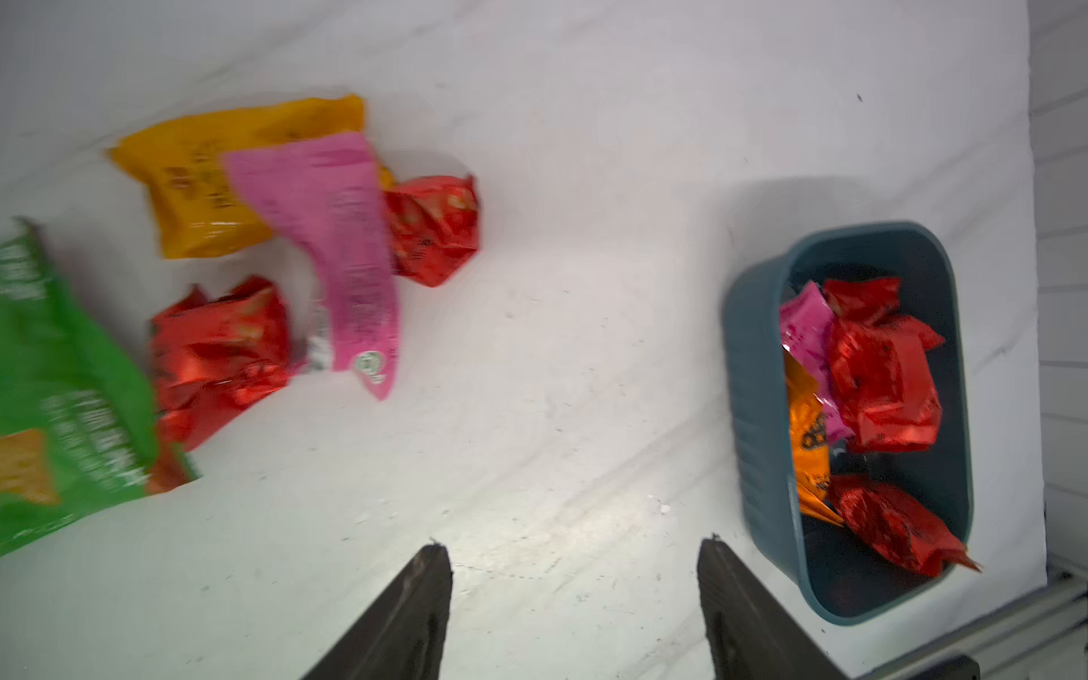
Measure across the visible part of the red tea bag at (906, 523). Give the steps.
Real span ≈ 4.2 cm
Opposite edges: (882, 555), (921, 505)
Span in the image = √((921 - 882)² + (555 - 505)²) = 63 px
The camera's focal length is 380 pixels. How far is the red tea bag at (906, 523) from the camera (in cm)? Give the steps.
Depth = focal length · real span / span in the image = 380 · 4.2 / 63 = 25.3 cm
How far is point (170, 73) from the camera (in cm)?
19.1
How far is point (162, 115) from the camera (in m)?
0.19
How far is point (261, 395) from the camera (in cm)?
19.9
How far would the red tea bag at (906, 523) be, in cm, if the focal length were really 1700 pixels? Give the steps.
Depth = focal length · real span / span in the image = 1700 · 4.2 / 63 = 113.3 cm
